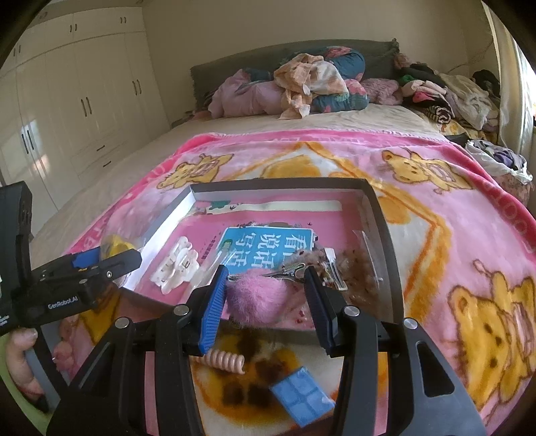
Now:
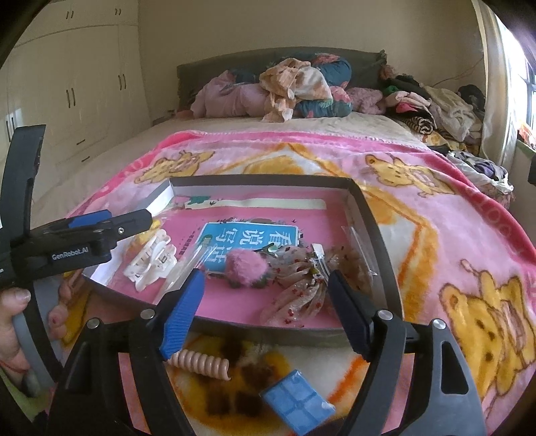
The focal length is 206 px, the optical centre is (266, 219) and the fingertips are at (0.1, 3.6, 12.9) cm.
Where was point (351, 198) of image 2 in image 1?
[366, 199]
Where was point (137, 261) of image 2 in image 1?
[162, 267]
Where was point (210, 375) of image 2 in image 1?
[227, 369]
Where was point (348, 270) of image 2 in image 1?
[358, 273]
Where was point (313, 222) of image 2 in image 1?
[329, 224]
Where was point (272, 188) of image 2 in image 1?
[288, 191]
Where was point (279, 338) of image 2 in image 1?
[290, 337]
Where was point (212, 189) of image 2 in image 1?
[231, 194]
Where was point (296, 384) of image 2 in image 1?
[300, 379]
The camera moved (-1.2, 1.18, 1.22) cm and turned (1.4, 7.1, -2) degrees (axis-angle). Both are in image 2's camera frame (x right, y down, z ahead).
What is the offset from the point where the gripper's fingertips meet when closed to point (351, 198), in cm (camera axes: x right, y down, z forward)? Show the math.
In image 1: (366, 199)
Lens distortion: too large to triangulate
Estimated depth ≈ 27.2 cm
Right of the camera ≈ 12.0 cm
Down from the camera ≈ -3.0 cm
From the fingertips = (right, down, depth) − fingertips = (12.0, -3.0, 27.2) − (0.1, 3.6, 12.9) = (11.9, -6.6, 14.3) cm
Between the fingers? no
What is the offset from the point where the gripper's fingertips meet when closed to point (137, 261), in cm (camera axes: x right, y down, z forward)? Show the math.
In image 1: (162, 267)
Lens distortion: too large to triangulate
Estimated depth ≈ 18.1 cm
Right of the camera ≈ -13.5 cm
Down from the camera ≈ 4.3 cm
From the fingertips = (right, down, depth) − fingertips = (-13.5, 4.3, 18.1) − (0.1, 3.6, 12.9) = (-13.6, 0.7, 5.2) cm
Between the fingers? no
